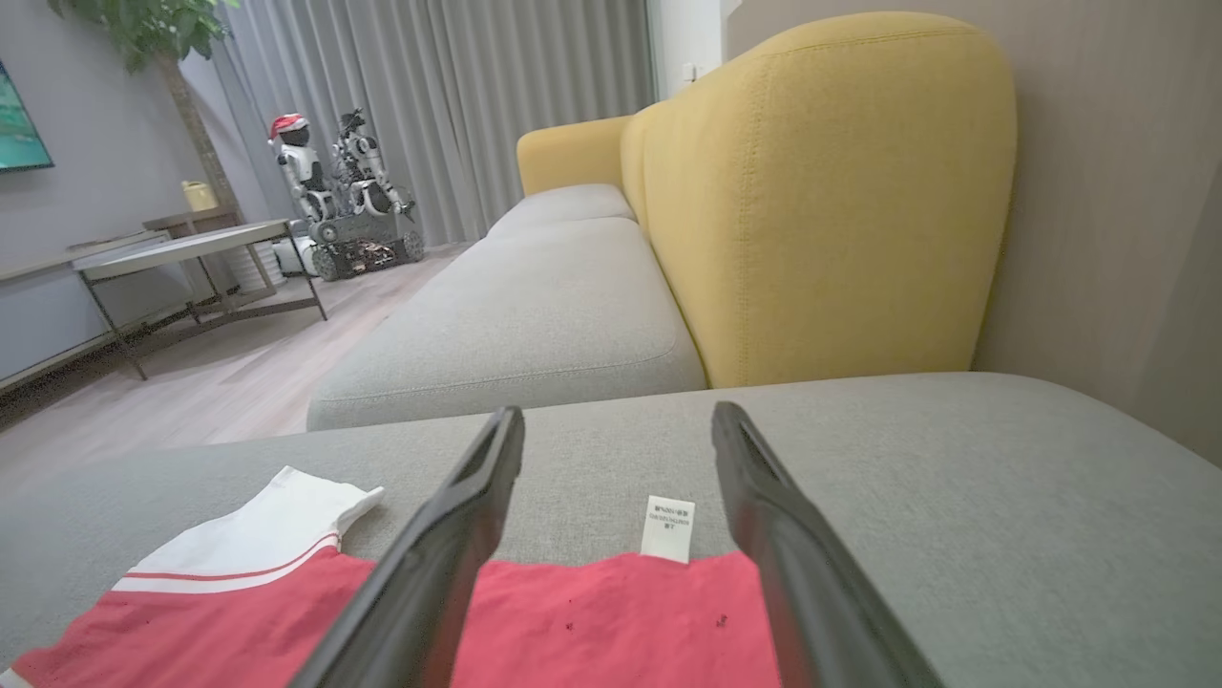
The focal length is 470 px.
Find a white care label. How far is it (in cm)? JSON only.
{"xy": [668, 512], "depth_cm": 25.5}
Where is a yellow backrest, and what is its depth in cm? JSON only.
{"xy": [816, 192], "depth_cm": 46.1}
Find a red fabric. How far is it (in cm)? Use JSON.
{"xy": [634, 619], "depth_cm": 22.3}
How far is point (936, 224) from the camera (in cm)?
47.0
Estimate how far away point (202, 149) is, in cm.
272.0
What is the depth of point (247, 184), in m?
3.174
